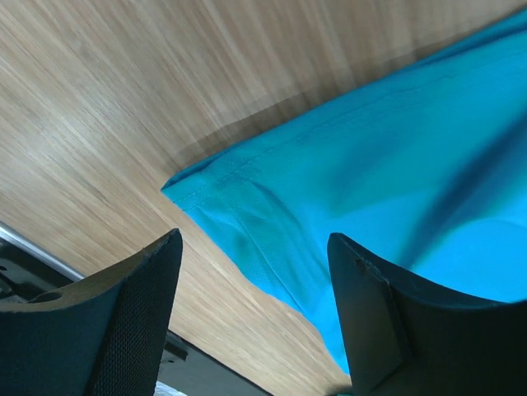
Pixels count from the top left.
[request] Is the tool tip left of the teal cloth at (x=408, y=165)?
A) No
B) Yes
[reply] B) Yes
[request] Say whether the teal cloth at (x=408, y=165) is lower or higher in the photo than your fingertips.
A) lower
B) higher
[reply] B) higher
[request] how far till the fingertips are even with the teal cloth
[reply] 0.7 inches
